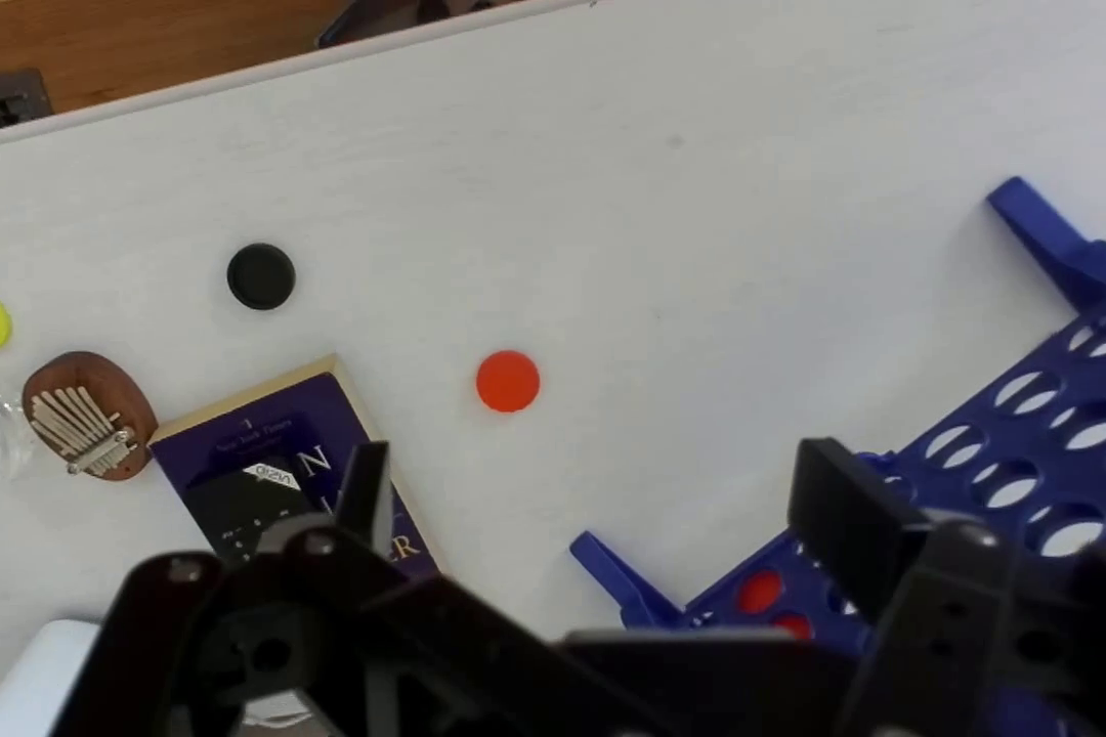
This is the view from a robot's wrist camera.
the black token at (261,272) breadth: 3.1 cm
